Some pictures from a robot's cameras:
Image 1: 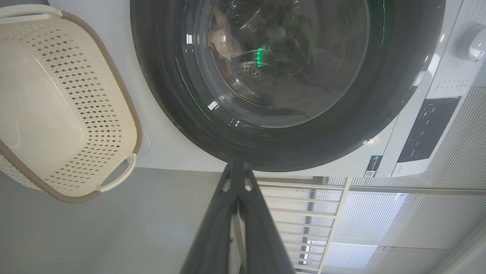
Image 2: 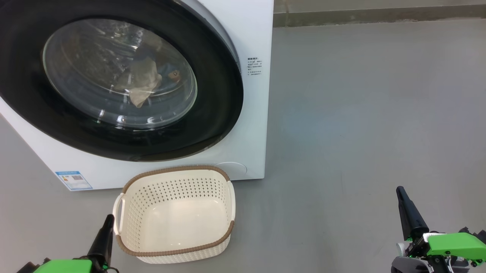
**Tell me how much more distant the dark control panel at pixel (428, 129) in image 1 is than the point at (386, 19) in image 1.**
10.2cm

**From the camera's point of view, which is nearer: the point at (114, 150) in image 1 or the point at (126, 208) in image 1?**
the point at (114, 150) in image 1

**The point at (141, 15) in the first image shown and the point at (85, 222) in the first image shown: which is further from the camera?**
the point at (85, 222) in the first image shown

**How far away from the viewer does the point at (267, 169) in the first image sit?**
40.1cm

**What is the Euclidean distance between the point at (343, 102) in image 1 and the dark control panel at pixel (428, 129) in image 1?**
18.9cm

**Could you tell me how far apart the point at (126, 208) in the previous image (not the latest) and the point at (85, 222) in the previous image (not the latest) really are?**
13.2cm

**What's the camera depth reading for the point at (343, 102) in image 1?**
33.0cm

